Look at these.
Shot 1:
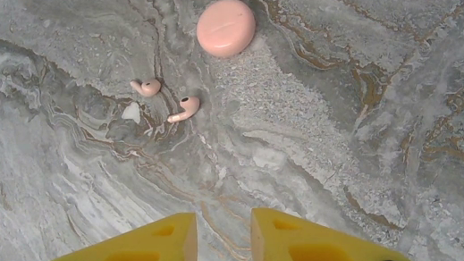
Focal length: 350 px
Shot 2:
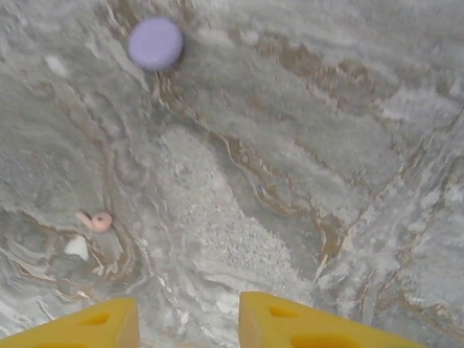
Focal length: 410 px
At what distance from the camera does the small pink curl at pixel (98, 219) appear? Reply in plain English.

Its depth is about 32.9 cm.

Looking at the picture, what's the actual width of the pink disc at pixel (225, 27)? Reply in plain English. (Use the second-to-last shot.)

It's about 4.8 cm across.

